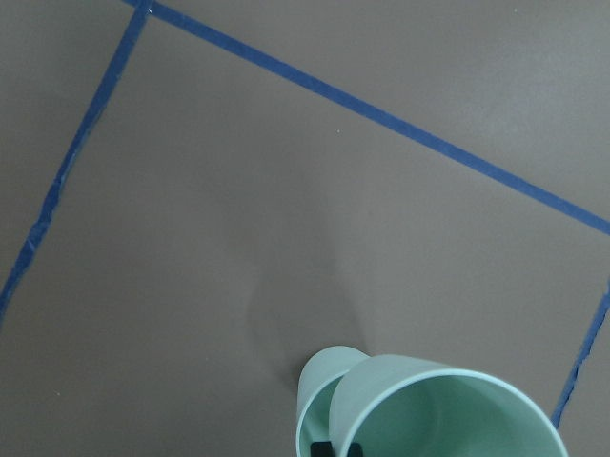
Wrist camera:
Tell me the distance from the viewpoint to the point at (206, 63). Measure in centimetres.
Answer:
The camera is 28.9cm from the point at (206, 63).
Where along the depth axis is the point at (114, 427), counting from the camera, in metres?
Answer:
That's 0.297m.
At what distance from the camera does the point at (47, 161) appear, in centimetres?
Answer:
Around 28.3cm.
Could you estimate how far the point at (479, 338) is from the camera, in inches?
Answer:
Depth: 12.3in.
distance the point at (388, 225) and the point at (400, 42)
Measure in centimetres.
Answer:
About 12.4cm.
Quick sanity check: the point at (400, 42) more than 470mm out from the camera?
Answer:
no
